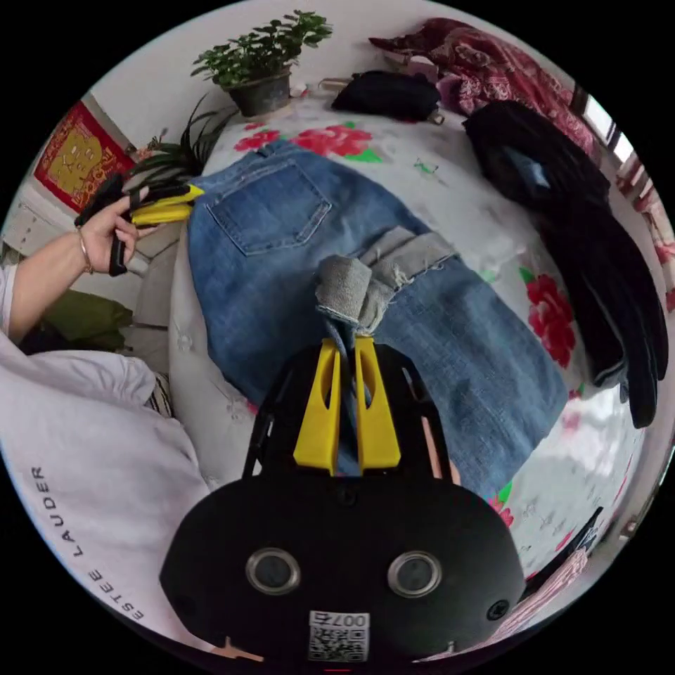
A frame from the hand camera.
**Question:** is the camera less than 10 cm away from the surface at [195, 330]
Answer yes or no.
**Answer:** no

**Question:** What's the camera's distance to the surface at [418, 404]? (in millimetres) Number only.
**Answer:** 75

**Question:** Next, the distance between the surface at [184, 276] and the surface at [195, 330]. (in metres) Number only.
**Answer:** 0.085

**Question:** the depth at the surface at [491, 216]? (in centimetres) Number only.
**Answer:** 20.1

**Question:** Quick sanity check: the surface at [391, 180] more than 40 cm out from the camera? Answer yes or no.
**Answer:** no

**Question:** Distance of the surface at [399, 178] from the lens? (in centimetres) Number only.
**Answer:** 22.5

